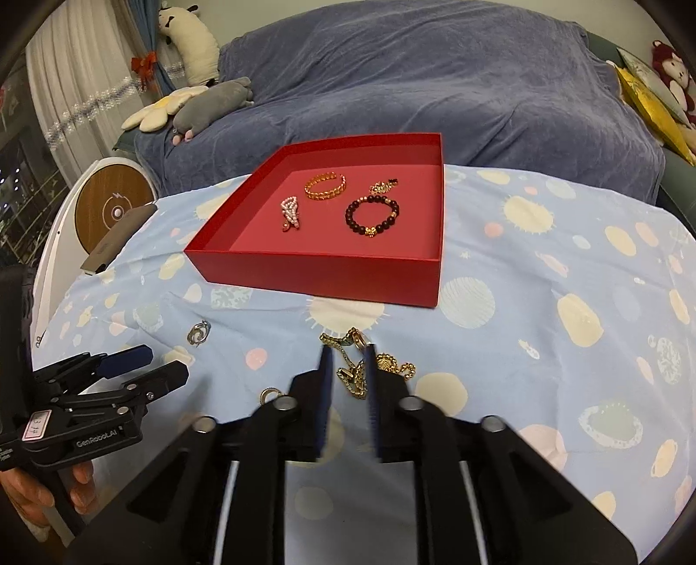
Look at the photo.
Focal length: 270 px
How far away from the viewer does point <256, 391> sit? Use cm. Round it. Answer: Approximately 18 centimeters.
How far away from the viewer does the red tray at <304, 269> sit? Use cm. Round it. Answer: Approximately 20 centimeters.
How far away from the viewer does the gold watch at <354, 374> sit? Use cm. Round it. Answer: Approximately 17 centimeters.
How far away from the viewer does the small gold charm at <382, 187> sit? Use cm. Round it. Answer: Approximately 31 centimeters.
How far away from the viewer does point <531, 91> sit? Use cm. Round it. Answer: Approximately 59 centimeters.
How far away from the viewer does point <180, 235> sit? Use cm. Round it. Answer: Approximately 35 centimeters.
